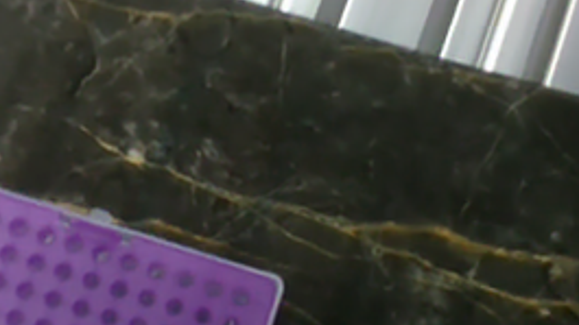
The estimated depth of the point at column 566, row 73 from the camera is 380 mm.
The point at column 525, row 310 is at a depth of 352 mm.
In the real scene, the point at column 566, row 73 and the point at column 86, row 258 are separated by 195 mm, point to point.
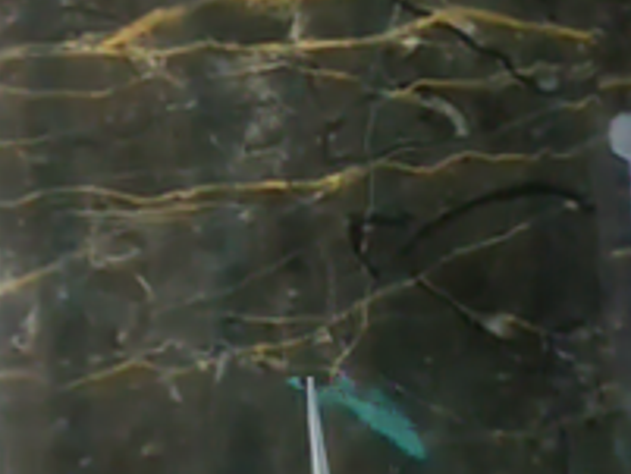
The estimated depth of the point at column 409, row 459 from the camera is 350 mm.
The dark marbled mat at pixel column 124, row 164 is at a depth of 343 mm.
In the real scene, the point at column 409, row 459 and the dark marbled mat at pixel column 124, row 164 are separated by 100 mm, point to point.
